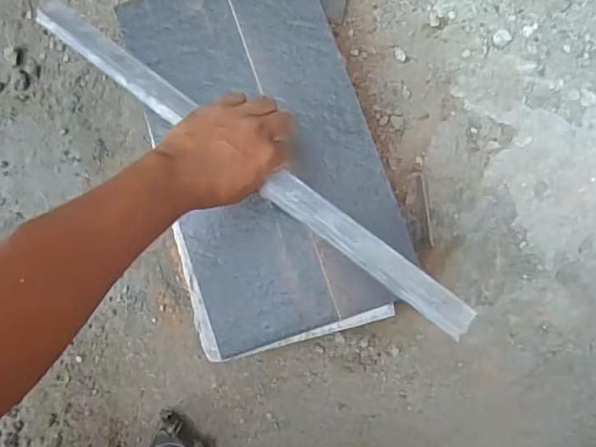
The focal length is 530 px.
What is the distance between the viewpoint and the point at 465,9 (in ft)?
2.037

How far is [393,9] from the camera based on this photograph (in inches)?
25.35

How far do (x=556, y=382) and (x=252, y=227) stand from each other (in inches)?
14.62

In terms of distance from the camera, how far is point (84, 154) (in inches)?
26.34

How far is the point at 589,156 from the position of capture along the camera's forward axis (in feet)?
1.970

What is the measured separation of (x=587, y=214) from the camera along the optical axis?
600 millimetres

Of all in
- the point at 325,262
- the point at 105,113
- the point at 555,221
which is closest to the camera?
the point at 325,262

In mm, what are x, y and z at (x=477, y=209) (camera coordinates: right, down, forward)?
(203, -17, 619)

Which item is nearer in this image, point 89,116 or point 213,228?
point 213,228

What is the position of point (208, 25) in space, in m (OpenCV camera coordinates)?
(-0.099, -0.218, 0.575)

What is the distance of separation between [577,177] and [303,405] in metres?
0.396

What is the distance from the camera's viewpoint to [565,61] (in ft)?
1.993

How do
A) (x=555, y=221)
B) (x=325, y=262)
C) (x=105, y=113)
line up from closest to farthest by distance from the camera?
(x=325, y=262)
(x=555, y=221)
(x=105, y=113)

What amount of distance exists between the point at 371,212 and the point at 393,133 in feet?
0.435

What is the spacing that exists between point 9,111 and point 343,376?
21.13 inches

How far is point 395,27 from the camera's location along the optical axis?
2.104 feet

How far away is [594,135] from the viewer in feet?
1.970

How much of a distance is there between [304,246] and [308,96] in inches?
6.24

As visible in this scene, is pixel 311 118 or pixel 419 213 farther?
pixel 419 213

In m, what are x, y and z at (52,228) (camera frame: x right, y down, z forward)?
(-0.143, 0.003, 0.304)

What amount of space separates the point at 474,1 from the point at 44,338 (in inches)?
22.66

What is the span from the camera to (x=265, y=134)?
446 millimetres
